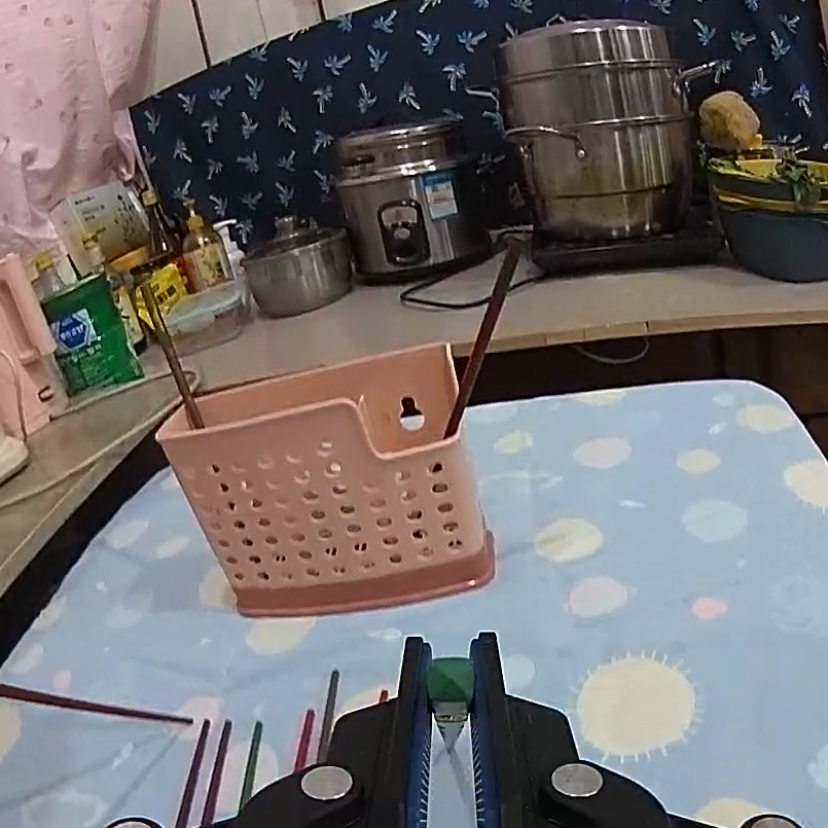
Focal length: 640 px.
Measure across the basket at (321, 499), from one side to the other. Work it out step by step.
True size ~ 16.0 cm
Edge pixels: (299, 373), (353, 610)
Size in the image = sqrt((353 - 299)**2 + (610 - 373)**2) = 243 px
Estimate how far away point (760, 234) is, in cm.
70.3
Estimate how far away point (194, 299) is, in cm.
100.6
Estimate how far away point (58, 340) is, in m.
0.793
